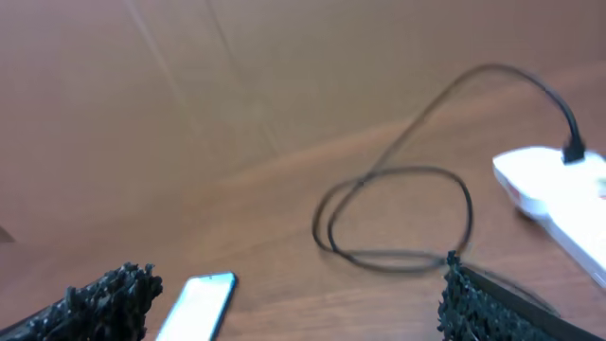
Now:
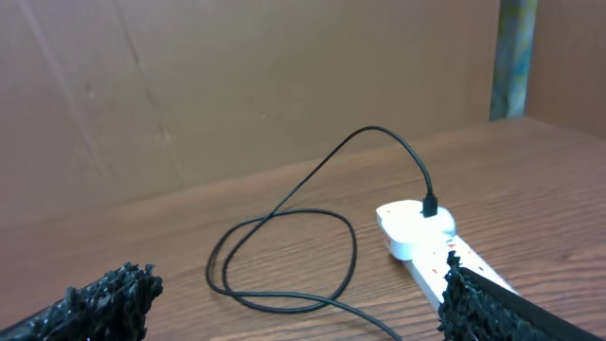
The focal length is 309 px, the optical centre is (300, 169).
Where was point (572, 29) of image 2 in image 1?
out of view
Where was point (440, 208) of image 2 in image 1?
[589, 152]
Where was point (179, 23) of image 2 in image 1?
out of view
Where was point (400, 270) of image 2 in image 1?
[530, 227]
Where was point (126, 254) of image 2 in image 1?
[237, 218]
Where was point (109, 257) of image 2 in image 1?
[223, 221]
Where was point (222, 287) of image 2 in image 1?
[330, 246]
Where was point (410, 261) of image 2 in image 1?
[545, 217]
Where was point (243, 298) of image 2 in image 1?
[353, 257]
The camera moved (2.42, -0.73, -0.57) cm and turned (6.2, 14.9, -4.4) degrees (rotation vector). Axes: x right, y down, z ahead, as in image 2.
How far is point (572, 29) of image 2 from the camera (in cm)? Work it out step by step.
Match in image 1: out of view, so can't triangulate
Depth ≈ 51.9 cm
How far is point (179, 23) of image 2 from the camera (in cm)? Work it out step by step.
Match in image 1: out of view, so can't triangulate
Depth ≈ 52.3 cm
